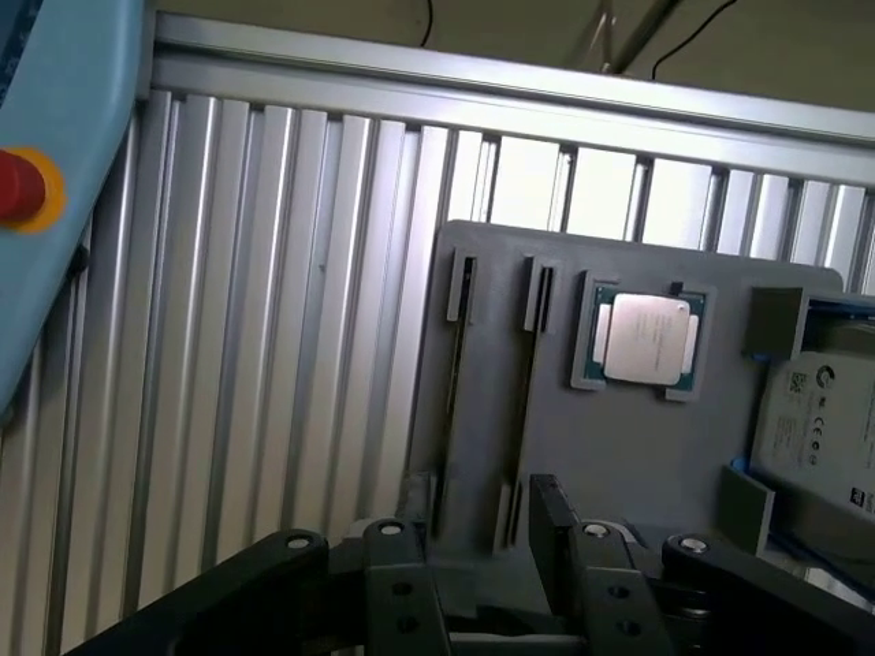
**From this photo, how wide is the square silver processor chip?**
1.5 in.

